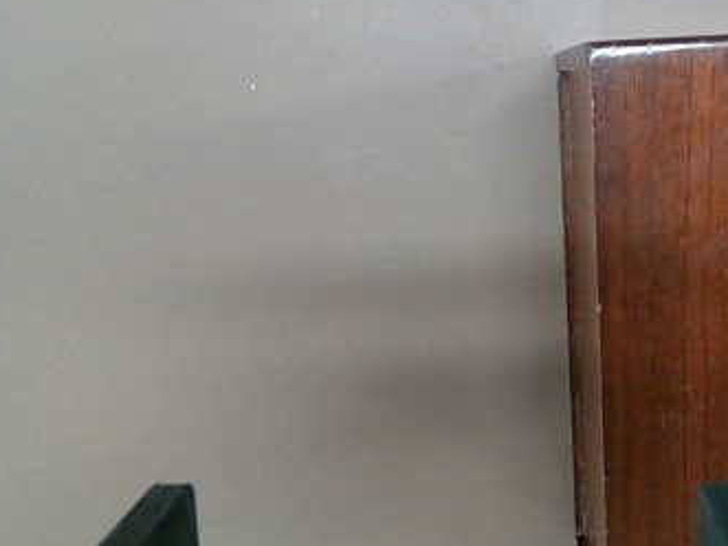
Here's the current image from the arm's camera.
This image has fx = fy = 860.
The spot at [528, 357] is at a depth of 58.7 centimetres.
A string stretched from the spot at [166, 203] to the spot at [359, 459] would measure 22.4 centimetres.
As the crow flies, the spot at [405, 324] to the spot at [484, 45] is 19.7 centimetres.
